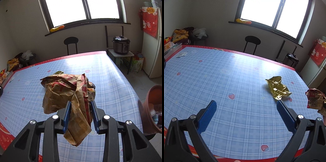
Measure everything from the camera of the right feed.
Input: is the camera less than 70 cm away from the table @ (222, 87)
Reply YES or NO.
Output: YES
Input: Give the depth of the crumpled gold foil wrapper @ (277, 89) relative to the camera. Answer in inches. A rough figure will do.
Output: 14
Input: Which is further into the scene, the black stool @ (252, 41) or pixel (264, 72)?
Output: black stool @ (252, 41)
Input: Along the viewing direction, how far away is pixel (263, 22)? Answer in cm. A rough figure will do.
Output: 107
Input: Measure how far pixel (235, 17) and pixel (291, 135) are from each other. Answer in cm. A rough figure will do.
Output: 152
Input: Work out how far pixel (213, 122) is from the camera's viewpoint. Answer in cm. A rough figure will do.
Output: 21
